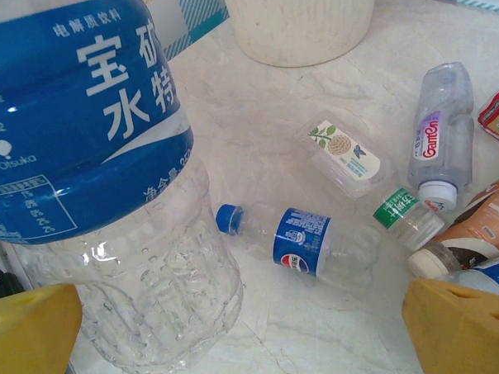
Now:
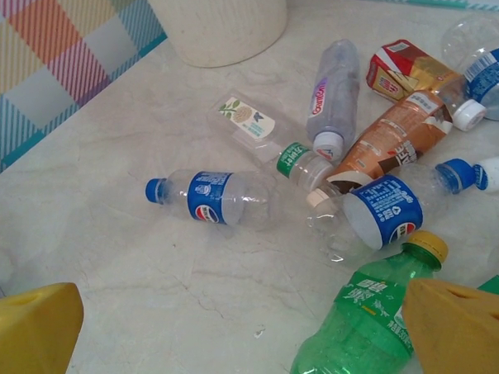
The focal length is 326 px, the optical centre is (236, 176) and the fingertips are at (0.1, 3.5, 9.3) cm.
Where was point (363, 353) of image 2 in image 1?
out of view
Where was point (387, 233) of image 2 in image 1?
out of view
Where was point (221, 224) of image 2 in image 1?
[309, 274]
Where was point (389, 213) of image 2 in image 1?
out of view
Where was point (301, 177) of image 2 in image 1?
[406, 233]
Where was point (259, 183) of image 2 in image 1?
[363, 239]
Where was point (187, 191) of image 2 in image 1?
[275, 234]
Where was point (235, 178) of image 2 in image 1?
[334, 228]
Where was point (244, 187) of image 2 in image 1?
[346, 241]
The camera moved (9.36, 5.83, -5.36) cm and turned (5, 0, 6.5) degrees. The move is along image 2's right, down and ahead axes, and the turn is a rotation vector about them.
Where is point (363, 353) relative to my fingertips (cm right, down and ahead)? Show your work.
Same point in image 1: out of view, so can't triangulate
Depth ≈ 21.6 cm
Right of the camera = (x - centre x) × depth / focal length = (363 - 236) × 21.6 / 326 = 8.4 cm
Down from the camera = (y - centre y) × depth / focal length = (353 - 176) × 21.6 / 326 = 11.7 cm
From the fingertips = (right, down, depth) - fingertips = (8.4, 11.7, 21.6) - (0.1, 3.5, 9.3) = (8.3, 8.2, 12.3) cm
Is that point where the fingertips would close? no
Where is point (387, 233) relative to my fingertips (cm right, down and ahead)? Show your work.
Same point in image 1: out of view, so can't triangulate
Depth ≈ 27.2 cm
Right of the camera = (x - centre x) × depth / focal length = (387 - 236) × 27.2 / 326 = 12.6 cm
Down from the camera = (y - centre y) × depth / focal length = (233 - 176) × 27.2 / 326 = 4.8 cm
From the fingertips = (right, down, depth) - fingertips = (12.6, 4.8, 27.2) - (0.1, 3.5, 9.3) = (12.5, 1.3, 17.9) cm
Is that point where the fingertips would close? no
